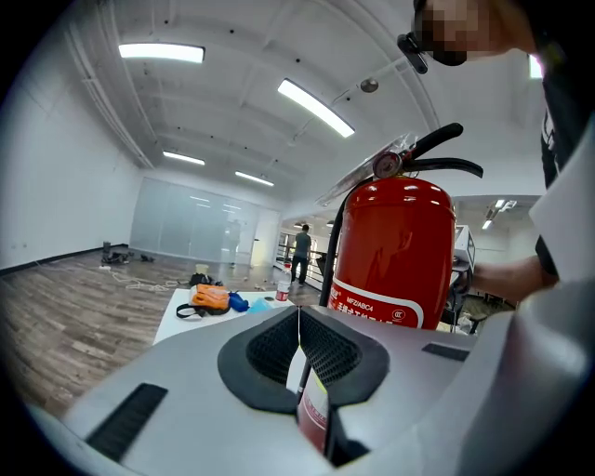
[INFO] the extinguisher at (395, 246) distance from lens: 10 centimetres
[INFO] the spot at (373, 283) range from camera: 11 centimetres
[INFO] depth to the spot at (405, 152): 13 centimetres
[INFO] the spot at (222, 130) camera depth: 281 centimetres
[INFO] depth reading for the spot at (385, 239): 11 centimetres
